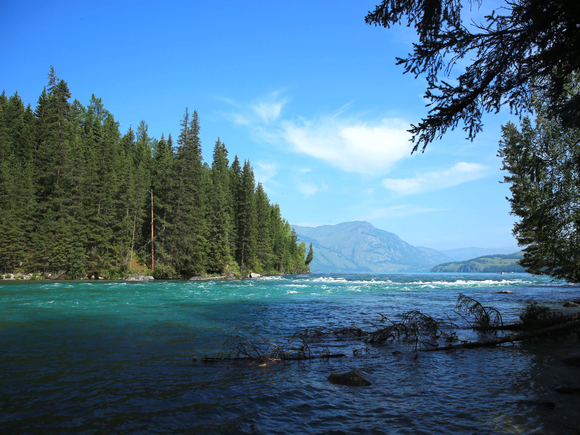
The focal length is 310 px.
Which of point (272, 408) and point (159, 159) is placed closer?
point (272, 408)

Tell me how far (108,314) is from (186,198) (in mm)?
35197

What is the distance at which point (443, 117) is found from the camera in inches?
259

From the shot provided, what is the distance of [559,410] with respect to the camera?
4.97 metres

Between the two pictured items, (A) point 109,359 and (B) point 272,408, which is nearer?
(B) point 272,408

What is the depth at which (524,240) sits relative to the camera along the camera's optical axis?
1116 inches

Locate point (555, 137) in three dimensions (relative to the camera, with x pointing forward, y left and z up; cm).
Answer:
(1640, -1431, 427)

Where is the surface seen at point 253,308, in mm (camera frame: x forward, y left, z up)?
(19203, 2207, -5511)

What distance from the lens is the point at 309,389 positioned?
6471 millimetres

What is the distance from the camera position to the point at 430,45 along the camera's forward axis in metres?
6.79

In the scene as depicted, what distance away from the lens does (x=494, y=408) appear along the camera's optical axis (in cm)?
530

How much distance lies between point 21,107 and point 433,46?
66601mm

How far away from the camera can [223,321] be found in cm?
1450

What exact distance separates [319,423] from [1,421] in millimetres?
4943

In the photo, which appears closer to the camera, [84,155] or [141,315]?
[141,315]

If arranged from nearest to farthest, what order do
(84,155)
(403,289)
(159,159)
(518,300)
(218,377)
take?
1. (218,377)
2. (518,300)
3. (403,289)
4. (84,155)
5. (159,159)

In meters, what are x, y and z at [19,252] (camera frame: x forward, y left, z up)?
(36.02, 29.87, -3.86)

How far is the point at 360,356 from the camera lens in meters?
8.91

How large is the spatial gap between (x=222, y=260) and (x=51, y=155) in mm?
27214

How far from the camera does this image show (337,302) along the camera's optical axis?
2181cm

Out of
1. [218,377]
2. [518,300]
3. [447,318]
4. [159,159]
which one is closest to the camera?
[218,377]

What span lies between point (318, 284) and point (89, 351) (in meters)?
33.6

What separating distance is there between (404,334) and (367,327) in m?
1.51
